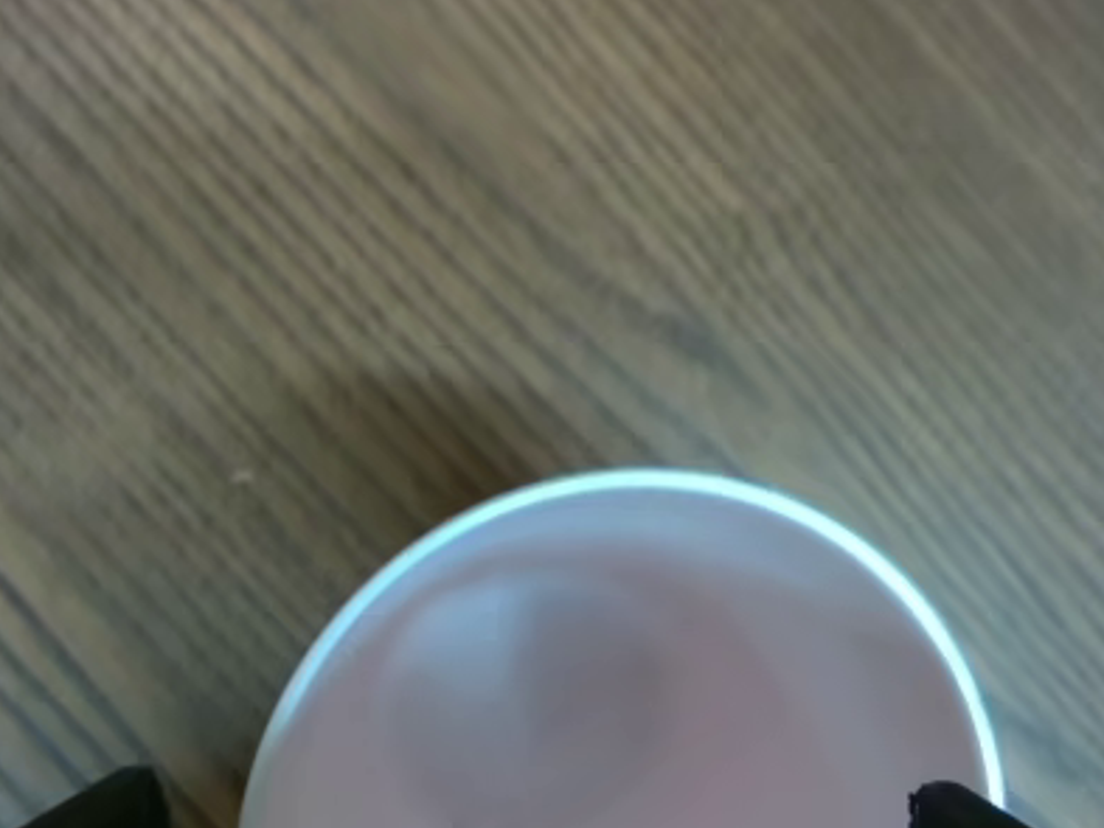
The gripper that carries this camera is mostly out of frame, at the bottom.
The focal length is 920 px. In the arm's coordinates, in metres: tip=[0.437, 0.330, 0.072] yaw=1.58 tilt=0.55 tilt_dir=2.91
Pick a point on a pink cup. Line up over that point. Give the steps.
Pink cup: at (610, 742)
Going straight down, the gripper lands at: (483, 706)
Offset right in the picture: about 0.023 m
Offset up in the picture: about -0.006 m
Picture right, in the arm's axes = (cos(yaw), sin(yaw)) = (cos(1.58), sin(1.58)) = (-0.009, 1.000)
Picture up, in the arm's axes = (-sin(yaw), cos(yaw)) = (-1.000, -0.009)
Move = offset right * picture right + offset up * picture up = 0.023 * (-0.009, 1.000) + (-0.006) * (-1.000, -0.009) = (0.006, 0.023) m
Target = tip + move = (0.437, 0.330) + (0.006, 0.023) = (0.443, 0.353) m
Distance to move = sqrt(0.006^2 + 0.023^2) = 0.024 m
Lined up before the move (within 0.02 m)? 0.024 >= 0.02, so no
